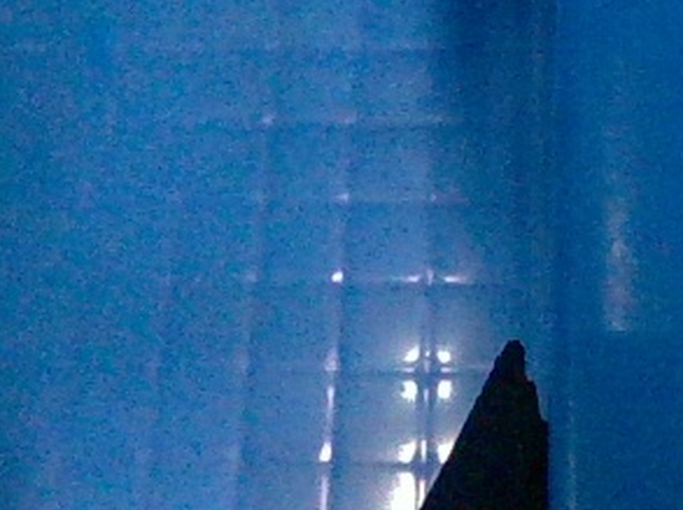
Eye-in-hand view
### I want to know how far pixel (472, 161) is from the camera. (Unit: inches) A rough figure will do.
9 in

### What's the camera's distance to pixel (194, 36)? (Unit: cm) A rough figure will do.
26 cm

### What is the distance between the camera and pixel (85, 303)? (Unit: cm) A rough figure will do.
25 cm

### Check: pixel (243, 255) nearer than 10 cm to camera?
no

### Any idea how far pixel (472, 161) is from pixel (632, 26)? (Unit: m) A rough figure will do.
0.17 m

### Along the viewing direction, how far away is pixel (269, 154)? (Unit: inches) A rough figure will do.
10 in

